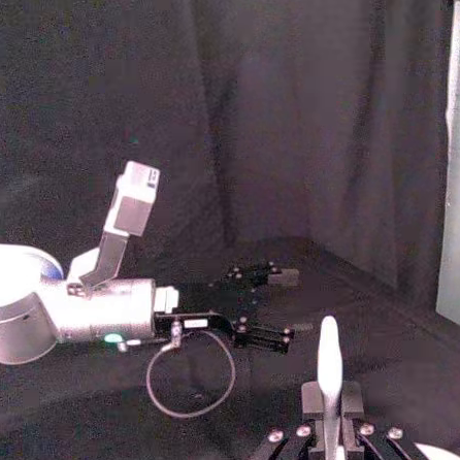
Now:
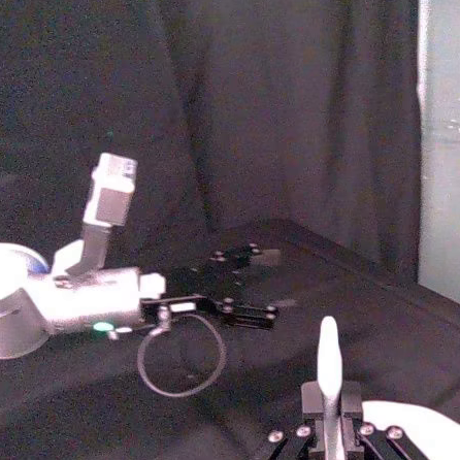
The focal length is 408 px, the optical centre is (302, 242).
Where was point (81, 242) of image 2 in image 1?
[98, 250]
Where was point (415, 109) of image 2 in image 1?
[442, 135]
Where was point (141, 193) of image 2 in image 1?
[161, 203]
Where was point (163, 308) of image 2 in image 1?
[176, 324]
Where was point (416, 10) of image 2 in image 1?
[448, 36]
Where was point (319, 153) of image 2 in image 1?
[341, 172]
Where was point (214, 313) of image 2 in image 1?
[227, 331]
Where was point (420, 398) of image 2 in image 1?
[437, 439]
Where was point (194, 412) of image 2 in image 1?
[199, 434]
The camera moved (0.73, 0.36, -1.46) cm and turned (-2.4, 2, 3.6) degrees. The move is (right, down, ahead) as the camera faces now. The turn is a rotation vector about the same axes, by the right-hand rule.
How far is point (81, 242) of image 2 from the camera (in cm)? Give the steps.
Match in image 1: (98, 250)
Lens distortion: small
With the camera's turn undone = (98, 250) rotated by (2.4, -2, -3.6) degrees = (80, 246)
Disparity in y = 246 - 242 = 4 px, too small to triangulate
Depth by eye ≈ 33.9 cm
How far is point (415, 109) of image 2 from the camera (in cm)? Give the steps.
Match in image 1: (442, 135)
Lens distortion: small
With the camera's turn undone = (442, 135) rotated by (2.4, -2, -3.6) degrees = (420, 110)
Disparity in x = 420 - 415 = 5 px, too small to triangulate
Depth by eye ≈ 87.8 cm
